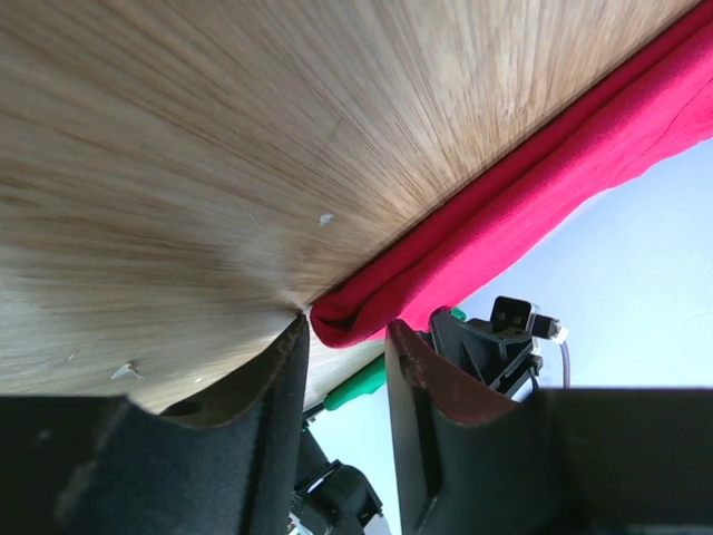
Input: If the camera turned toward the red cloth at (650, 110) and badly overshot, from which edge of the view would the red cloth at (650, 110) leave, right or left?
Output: left
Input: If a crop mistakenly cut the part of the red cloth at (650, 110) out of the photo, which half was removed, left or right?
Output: right
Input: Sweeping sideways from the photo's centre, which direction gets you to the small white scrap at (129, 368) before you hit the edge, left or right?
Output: left
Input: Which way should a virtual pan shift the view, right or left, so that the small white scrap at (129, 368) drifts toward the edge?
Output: right
